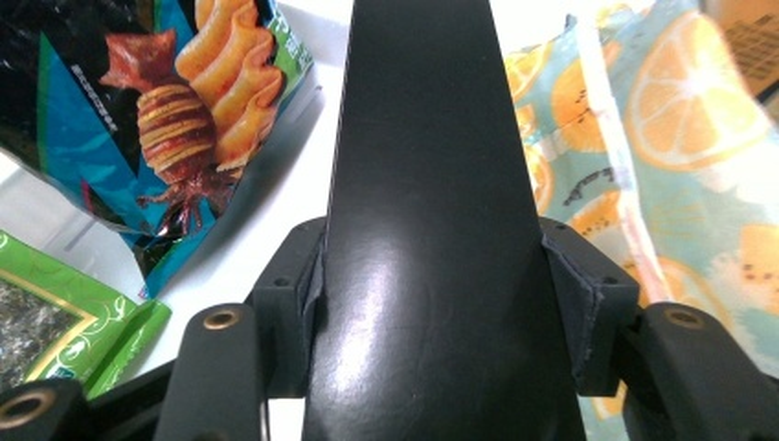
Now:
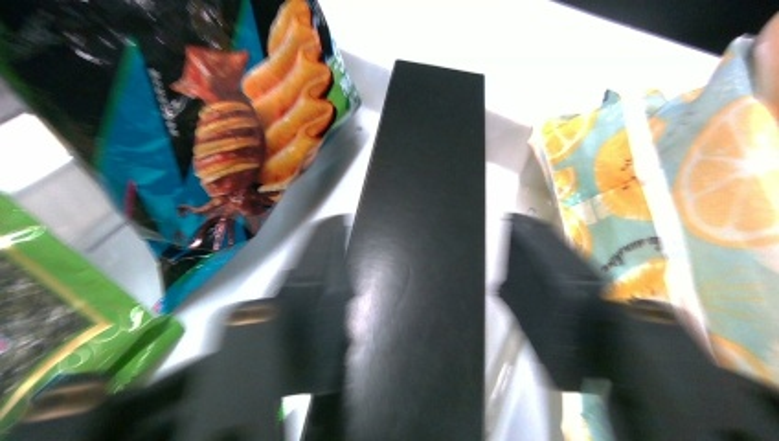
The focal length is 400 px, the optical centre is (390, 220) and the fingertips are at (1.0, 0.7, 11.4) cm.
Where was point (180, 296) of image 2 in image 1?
[162, 281]
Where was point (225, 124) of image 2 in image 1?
[165, 109]
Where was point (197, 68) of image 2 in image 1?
[122, 57]
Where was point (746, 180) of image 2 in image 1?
[689, 101]
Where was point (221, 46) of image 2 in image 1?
[143, 29]
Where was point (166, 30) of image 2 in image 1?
[76, 21]
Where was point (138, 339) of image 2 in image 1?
[127, 326]
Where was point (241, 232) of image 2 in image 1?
[208, 213]
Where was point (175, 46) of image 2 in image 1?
[93, 37]
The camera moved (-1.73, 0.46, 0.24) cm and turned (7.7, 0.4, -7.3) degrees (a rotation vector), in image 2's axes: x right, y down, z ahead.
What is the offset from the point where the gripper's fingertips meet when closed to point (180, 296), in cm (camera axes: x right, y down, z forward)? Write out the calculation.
Same point in image 1: (162, 281)
Lens distortion: small
Corrected for the turn = (162, 281) rotated by (-7.7, -0.4, 7.3) degrees = (143, 307)
Disparity in x = 143 - 180 = -37 px
Pixels from centre = 143 - 390 = -247 px
Depth = (focal length × move right - pixels from centre × move ahead) / disparity = (400 × (-1.73) - (-247) × 0.24) / (-37) = (-692 - (-59.28)) / (-37) = -632.72 / (-37) = 17.1 cm
Right of the camera = (x - centre x) × depth / focal length = (180 - 390) × 17.1 / 400 = -9.0 cm
Down from the camera = (y - centre y) × depth / focal length = (296 - 220) × 17.1 / 400 = 3.2 cm
Offset = (right, down, depth) - fingertips = (-9.0, 3.2, 17.1) - (1.0, 0.7, 11.4) = (-10.0, 2.5, 5.7) cm
Is that point where the fingertips would close? no
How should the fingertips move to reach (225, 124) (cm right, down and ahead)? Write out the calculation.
Same point in image 1: (165, 109)
Lens distortion: small
Corrected for the turn = (165, 109) rotated by (-7.7, -0.4, 7.3) degrees = (181, 138)
Disparity in x = 181 - 225 = -44 px
Pixels from centre = 181 - 390 = -209 px
Depth = (focal length × move right - pixels from centre × move ahead) / disparity = (400 × (-1.73) - (-209) × 0.24) / (-44) = (-692 - (-50.16)) / (-44) = -641.84 / (-44) = 14.6 cm
Right of the camera = (x - centre x) × depth / focal length = (225 - 390) × 14.6 / 400 = -6.0 cm
Down from the camera = (y - centre y) × depth / focal length = (124 - 220) × 14.6 / 400 = -3.5 cm
Offset = (right, down, depth) - fingertips = (-6.0, -3.5, 14.6) - (1.0, 0.7, 11.4) = (-7.0, -4.2, 3.2) cm
Is that point where the fingertips would close? no
